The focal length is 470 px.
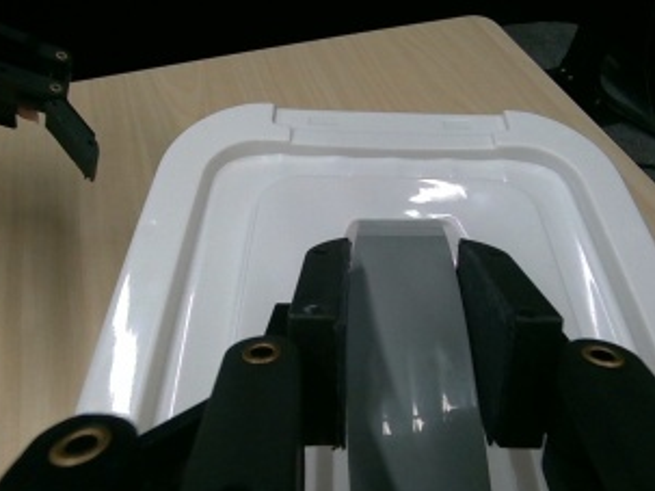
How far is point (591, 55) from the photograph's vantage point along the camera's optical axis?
140.5 cm

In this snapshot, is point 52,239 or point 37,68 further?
point 52,239

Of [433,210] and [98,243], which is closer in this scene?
[433,210]

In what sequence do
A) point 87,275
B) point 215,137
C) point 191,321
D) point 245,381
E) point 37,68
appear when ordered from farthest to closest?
point 87,275, point 37,68, point 215,137, point 191,321, point 245,381

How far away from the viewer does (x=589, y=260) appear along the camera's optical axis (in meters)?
0.14

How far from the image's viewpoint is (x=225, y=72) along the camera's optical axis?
0.47 metres

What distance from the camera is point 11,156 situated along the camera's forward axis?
1.317 ft

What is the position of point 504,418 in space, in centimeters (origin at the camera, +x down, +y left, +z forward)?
(2.7, -2.8, 7.3)

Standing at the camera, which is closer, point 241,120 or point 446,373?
point 446,373

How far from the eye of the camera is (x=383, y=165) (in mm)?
171

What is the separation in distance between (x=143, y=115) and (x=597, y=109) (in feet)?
5.10

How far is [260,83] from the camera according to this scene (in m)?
0.46

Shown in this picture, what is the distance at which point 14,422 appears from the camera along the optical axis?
0.914 ft

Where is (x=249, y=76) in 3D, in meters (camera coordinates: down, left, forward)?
(-0.167, 0.076, 0.467)

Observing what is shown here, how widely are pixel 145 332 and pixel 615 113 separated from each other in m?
1.76

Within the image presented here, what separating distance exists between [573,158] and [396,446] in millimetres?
140

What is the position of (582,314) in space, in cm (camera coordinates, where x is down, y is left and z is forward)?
(1.9, -7.0, 12.4)

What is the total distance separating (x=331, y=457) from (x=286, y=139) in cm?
11.6

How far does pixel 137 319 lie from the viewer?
0.383 ft

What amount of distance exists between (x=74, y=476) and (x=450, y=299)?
0.07m

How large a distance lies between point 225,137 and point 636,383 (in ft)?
0.50

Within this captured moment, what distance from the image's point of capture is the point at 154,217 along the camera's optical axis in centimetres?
14.8

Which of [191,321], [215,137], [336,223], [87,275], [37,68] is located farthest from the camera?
[87,275]
